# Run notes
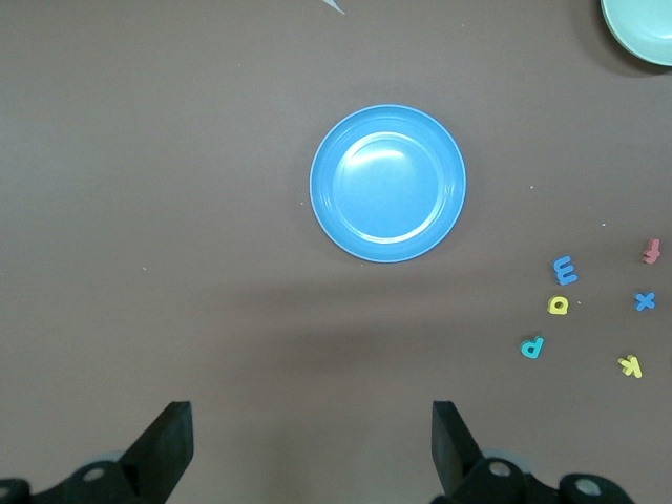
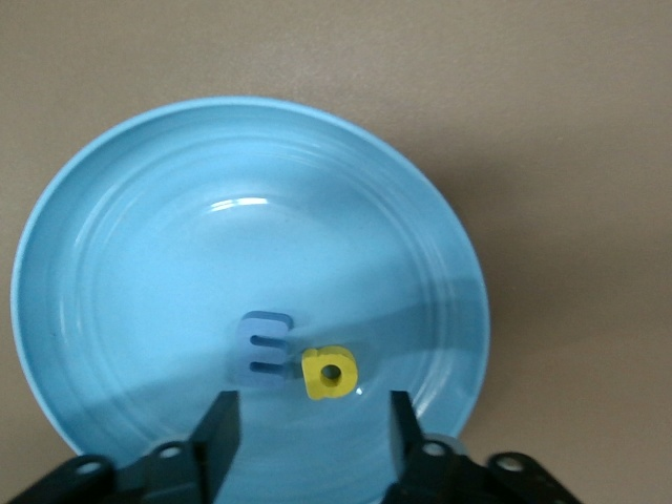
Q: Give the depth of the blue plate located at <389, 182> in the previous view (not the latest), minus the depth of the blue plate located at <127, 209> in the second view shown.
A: 0.362 m.
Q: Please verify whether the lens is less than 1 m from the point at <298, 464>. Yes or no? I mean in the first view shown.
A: Yes.
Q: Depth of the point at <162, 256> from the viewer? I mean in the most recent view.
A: 0.179 m.
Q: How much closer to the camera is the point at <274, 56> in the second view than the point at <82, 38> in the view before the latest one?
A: 0.354 m.
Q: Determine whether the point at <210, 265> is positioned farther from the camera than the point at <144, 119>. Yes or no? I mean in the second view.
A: Yes.
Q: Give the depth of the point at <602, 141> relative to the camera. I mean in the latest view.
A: 0.169 m.
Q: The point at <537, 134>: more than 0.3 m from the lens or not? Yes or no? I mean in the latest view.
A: No.
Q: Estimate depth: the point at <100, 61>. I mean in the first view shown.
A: 0.521 m.
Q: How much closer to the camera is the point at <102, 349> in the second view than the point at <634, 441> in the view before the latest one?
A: 0.403 m.
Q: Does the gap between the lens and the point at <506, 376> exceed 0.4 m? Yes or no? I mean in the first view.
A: Yes.
